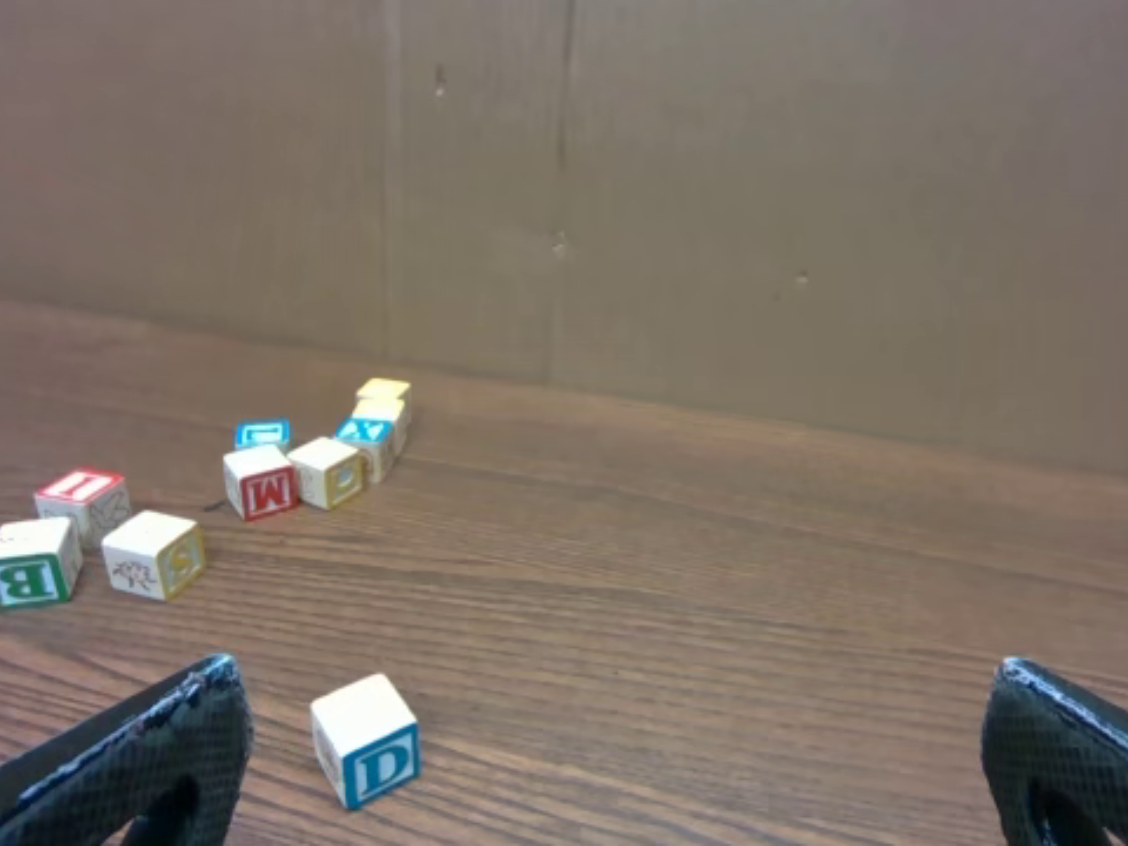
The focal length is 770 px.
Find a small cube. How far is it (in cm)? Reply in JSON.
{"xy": [365, 727], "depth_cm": 27.6}
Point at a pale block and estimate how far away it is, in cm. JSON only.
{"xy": [254, 468], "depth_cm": 43.1}
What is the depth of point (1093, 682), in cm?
37.2
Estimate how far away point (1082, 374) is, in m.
0.558
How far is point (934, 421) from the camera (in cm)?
59.4
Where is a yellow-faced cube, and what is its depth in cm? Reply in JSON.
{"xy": [327, 461], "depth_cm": 44.5}
